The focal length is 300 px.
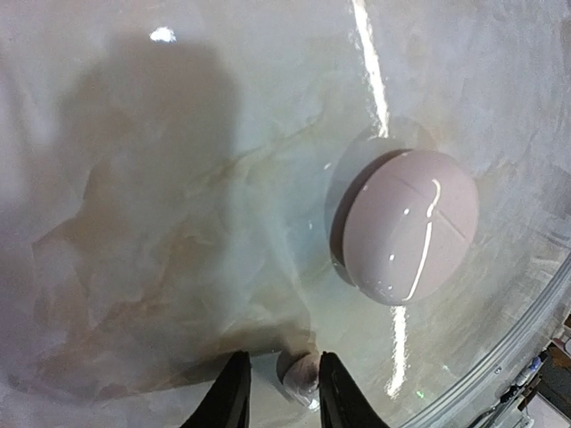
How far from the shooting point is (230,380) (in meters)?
0.073

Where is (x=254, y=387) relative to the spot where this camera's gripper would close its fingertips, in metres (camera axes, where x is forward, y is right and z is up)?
(0.009, -0.011, -0.015)

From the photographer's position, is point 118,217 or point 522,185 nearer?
point 118,217

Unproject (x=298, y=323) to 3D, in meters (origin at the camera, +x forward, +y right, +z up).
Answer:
(0.096, 0.005, -0.038)

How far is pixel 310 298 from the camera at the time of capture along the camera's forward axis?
9.4 centimetres

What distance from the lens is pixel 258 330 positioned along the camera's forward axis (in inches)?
3.57

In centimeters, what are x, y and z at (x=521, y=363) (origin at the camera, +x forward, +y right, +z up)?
(40.7, 45.8, -29.5)

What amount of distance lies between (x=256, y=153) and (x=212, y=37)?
29 mm

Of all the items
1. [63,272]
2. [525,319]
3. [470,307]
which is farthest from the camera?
[525,319]

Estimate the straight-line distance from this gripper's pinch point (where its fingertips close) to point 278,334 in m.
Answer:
0.012

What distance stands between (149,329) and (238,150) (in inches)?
2.18

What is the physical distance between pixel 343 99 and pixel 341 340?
8.7cm

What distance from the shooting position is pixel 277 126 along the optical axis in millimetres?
69

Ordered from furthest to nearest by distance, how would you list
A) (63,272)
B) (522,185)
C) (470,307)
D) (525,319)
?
(525,319)
(470,307)
(522,185)
(63,272)

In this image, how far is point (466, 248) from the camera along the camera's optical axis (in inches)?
3.33

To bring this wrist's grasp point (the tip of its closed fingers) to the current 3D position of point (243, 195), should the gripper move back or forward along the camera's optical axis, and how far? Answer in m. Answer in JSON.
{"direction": "back", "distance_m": 0.020}

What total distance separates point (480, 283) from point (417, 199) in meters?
0.119

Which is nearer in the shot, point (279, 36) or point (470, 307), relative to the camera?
point (279, 36)

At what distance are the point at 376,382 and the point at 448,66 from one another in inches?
5.95

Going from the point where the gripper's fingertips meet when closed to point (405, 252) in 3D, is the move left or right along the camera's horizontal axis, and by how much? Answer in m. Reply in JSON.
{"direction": "right", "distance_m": 0.032}

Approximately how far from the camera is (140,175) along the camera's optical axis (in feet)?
0.201

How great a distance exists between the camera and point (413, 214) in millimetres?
72

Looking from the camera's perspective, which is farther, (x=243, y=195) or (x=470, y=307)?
(x=470, y=307)

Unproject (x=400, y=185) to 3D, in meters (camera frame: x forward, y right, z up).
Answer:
(0.074, 0.030, 0.006)

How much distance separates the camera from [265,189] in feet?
0.244

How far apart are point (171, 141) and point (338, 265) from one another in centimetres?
6.1

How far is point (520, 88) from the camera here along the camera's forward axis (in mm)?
104
